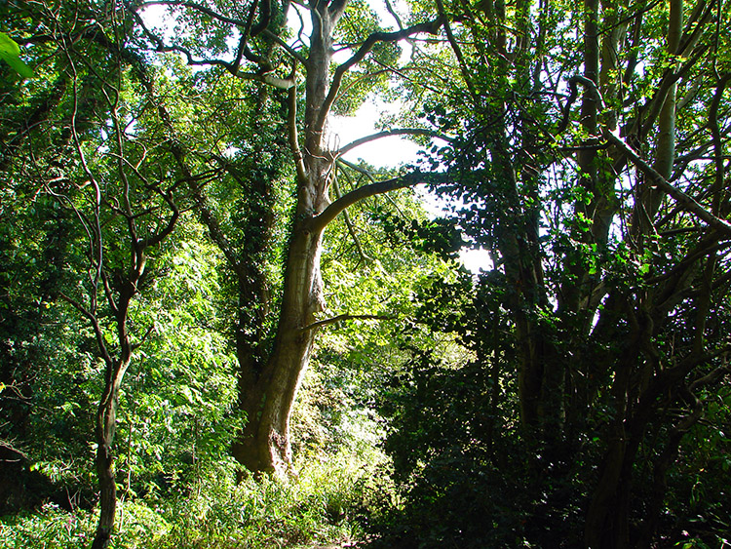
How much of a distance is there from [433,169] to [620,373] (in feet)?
6.75

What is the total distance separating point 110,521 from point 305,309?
206 inches

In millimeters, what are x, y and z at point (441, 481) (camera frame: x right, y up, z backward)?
(500, -1367, -3227)

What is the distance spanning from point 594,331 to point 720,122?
3.30 m

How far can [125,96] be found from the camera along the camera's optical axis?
729cm

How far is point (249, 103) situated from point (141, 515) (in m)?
7.21

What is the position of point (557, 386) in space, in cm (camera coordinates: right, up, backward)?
(145, -85, -368)

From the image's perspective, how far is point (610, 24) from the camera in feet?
14.8

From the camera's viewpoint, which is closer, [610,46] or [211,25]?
[610,46]

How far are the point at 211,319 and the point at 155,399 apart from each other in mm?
2479

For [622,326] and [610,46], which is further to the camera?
[610,46]

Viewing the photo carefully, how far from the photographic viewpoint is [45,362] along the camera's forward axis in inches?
262

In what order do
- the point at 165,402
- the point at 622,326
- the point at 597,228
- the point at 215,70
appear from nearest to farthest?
the point at 622,326 → the point at 597,228 → the point at 165,402 → the point at 215,70

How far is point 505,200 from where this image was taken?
11.9ft

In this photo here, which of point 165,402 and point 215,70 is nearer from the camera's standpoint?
point 165,402

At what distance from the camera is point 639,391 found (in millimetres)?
3293

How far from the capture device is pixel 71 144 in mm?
5617

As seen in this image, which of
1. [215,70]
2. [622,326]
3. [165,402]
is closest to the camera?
[622,326]

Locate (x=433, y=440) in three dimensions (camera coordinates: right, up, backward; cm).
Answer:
(50, -122, -360)

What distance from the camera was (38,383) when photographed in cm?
663

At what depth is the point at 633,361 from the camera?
3.00m

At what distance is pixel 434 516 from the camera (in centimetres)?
330

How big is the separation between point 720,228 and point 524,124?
174 centimetres
